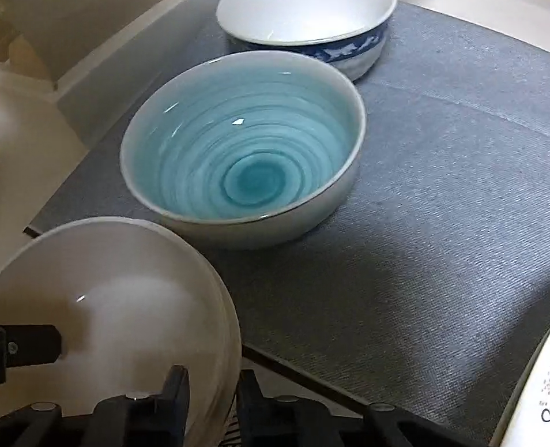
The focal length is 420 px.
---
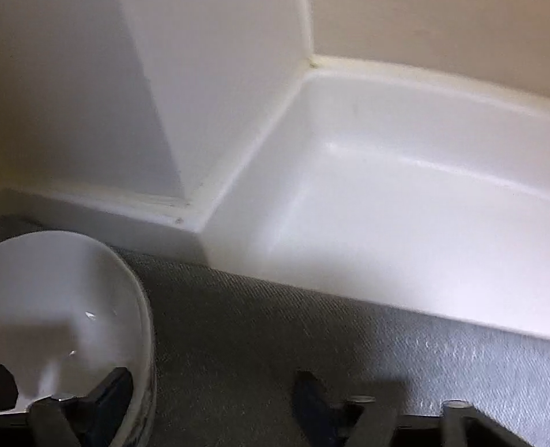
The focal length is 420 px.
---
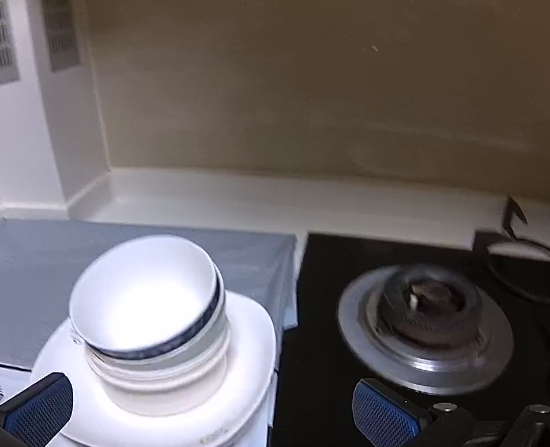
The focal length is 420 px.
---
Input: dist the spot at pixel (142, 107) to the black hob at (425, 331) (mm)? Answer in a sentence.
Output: Measured in 3D, the distance from the spot at pixel (142, 107) to the black hob at (425, 331) is 543 millimeters.
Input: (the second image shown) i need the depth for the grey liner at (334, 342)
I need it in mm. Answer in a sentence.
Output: The scene depth at the grey liner at (334, 342) is 160 millimeters.
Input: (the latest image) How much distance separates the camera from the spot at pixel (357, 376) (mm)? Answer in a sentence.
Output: The spot at pixel (357, 376) lies at roughly 386 millimeters from the camera.
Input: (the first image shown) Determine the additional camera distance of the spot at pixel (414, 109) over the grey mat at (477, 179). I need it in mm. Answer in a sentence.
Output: The spot at pixel (414, 109) sits deeper in the scene than the grey mat at (477, 179), by 36 millimeters.
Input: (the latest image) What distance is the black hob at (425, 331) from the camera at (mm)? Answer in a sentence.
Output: The range from the camera to the black hob at (425, 331) is 395 millimeters.
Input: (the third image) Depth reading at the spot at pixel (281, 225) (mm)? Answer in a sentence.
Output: The distance between the camera and the spot at pixel (281, 225) comes out to 644 millimeters.
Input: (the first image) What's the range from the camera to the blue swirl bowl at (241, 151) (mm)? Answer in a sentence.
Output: The blue swirl bowl at (241, 151) is at a depth of 250 millimeters.
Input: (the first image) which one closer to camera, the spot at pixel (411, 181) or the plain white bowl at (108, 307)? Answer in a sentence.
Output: Between the spot at pixel (411, 181) and the plain white bowl at (108, 307), the lens is nearest to the plain white bowl at (108, 307).
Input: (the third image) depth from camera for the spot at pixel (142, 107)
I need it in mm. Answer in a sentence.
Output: The spot at pixel (142, 107) is at a depth of 673 millimeters.
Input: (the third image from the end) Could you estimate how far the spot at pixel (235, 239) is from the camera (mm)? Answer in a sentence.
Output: The depth of the spot at pixel (235, 239) is 185 millimeters.
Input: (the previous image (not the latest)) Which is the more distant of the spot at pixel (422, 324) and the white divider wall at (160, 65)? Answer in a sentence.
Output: Checking the spot at pixel (422, 324) against the white divider wall at (160, 65), the farther from the camera turns out to be the spot at pixel (422, 324).
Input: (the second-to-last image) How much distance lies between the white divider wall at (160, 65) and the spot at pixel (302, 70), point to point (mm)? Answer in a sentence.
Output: The estimated distance from the spot at pixel (302, 70) to the white divider wall at (160, 65) is 125 millimeters.
